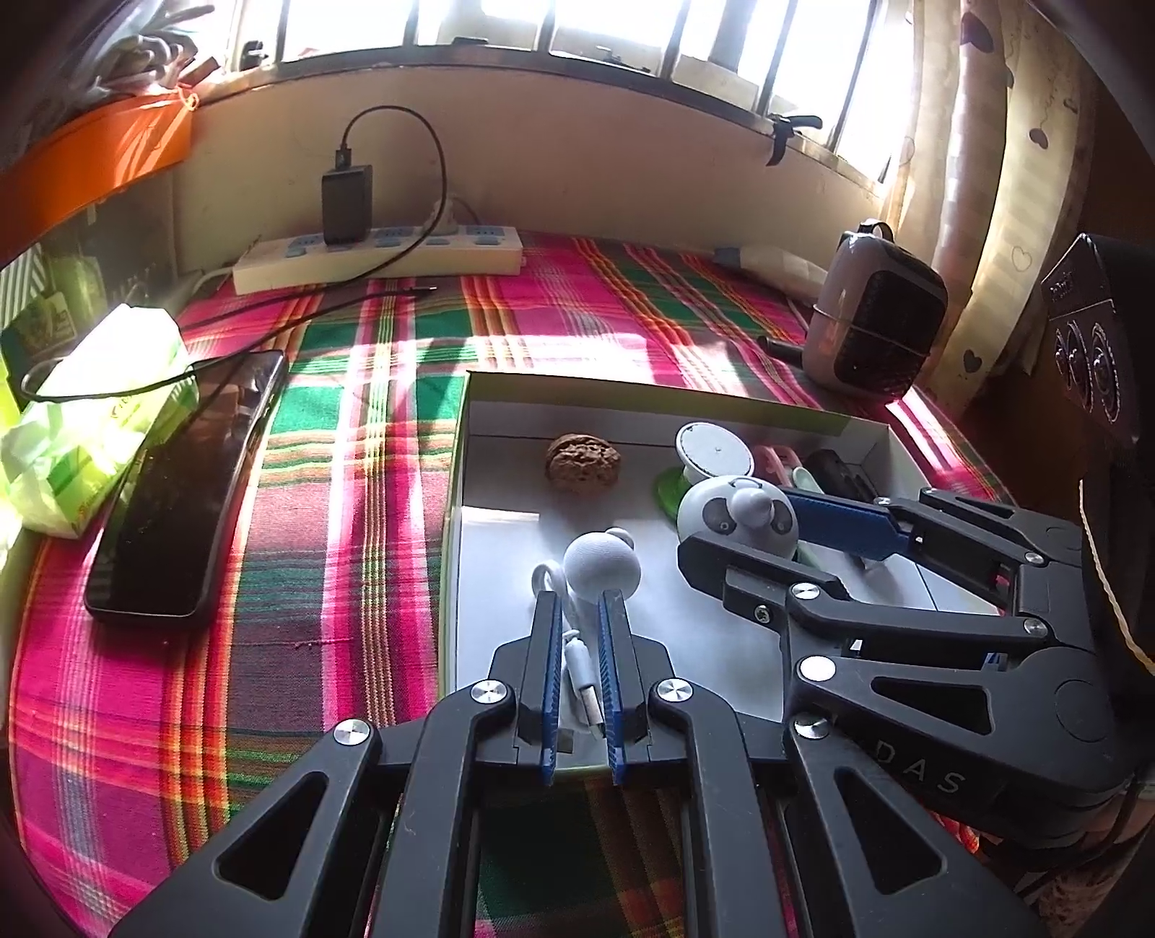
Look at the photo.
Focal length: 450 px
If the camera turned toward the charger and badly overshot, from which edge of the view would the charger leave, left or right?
right
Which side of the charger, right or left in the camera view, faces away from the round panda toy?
left
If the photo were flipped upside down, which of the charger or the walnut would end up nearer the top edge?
the walnut
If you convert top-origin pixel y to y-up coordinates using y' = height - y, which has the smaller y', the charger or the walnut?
the walnut
